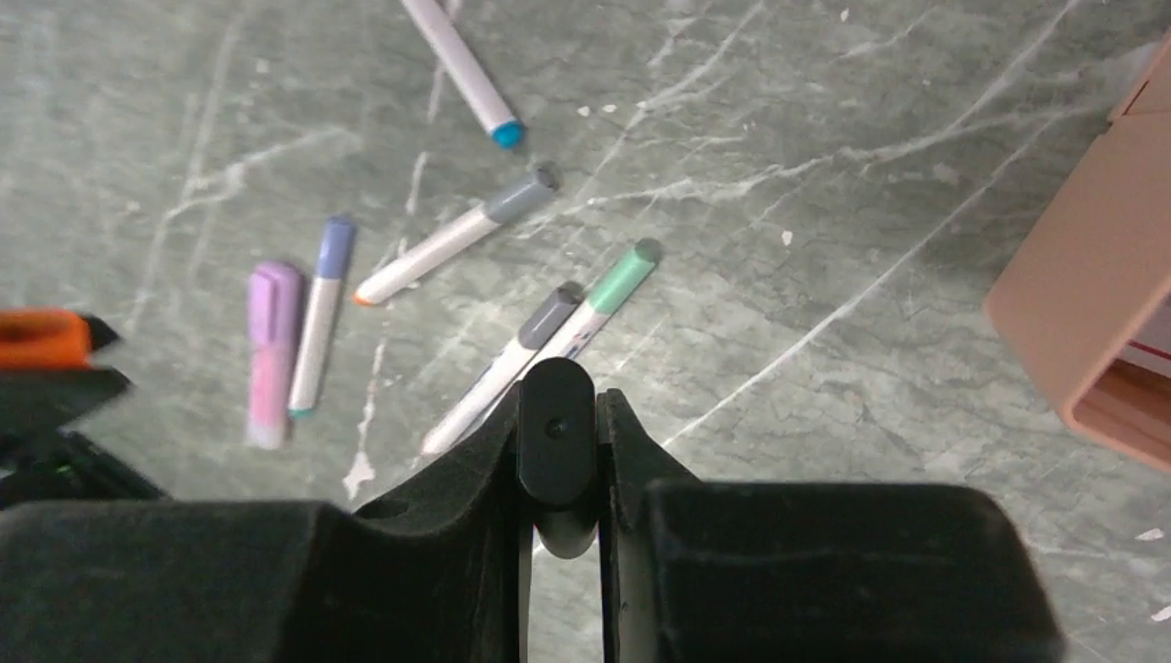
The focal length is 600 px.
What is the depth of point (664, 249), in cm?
24.2
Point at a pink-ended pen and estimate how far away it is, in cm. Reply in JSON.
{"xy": [274, 283], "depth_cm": 31.0}
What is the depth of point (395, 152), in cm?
27.7
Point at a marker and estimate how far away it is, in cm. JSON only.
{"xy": [526, 194], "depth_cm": 24.7}
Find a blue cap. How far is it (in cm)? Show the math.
Position in the image: (339, 228)
Opposite edges: (329, 278), (343, 217)
Span in the image = √((343 - 329)² + (278 - 217)²) = 63 px
True span ≈ 3.3 cm
Depth = focal length · true span / span in the image = 600 · 3.3 / 63 = 31.4 cm
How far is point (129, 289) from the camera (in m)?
0.383
